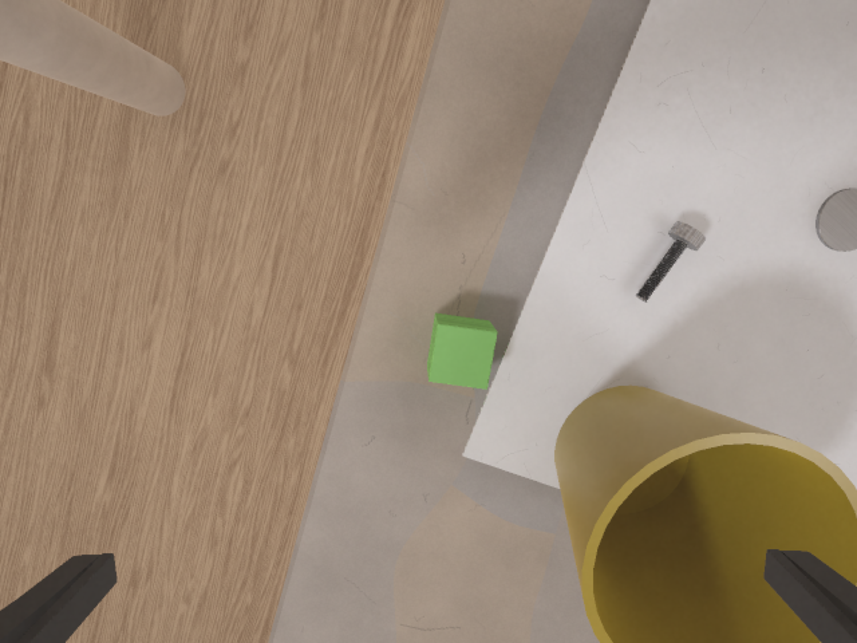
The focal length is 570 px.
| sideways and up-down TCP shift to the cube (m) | 0.01 to the right, 0.01 up |
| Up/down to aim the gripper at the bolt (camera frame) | up |
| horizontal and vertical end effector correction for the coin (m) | 0.15 to the right, 0.06 up |
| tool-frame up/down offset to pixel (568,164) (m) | 0.08 up |
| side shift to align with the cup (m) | 0.10 to the right |
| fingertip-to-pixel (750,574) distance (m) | 0.14 |
